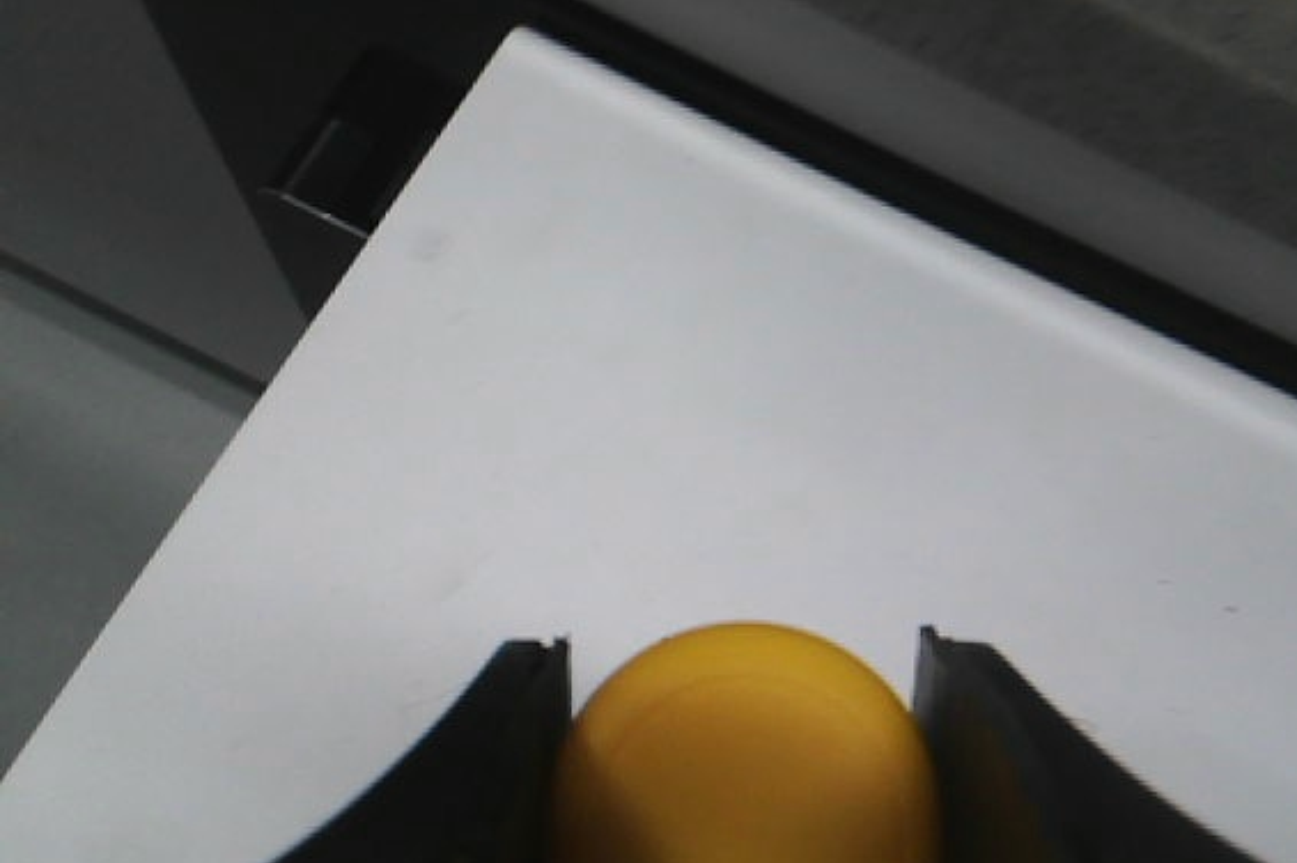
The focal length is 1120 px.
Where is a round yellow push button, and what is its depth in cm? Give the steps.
Pixel: (747, 806)
Endpoints: (552, 841), (937, 841)
Apparent span = 937 - 552 = 385 px
Actual span ≈ 3.5 cm
Depth = focal length * actual span / apparent span = 1120 * 3.5 / 385 = 10.2 cm
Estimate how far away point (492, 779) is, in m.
0.088
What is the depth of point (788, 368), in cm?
31.1
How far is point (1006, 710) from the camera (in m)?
0.102
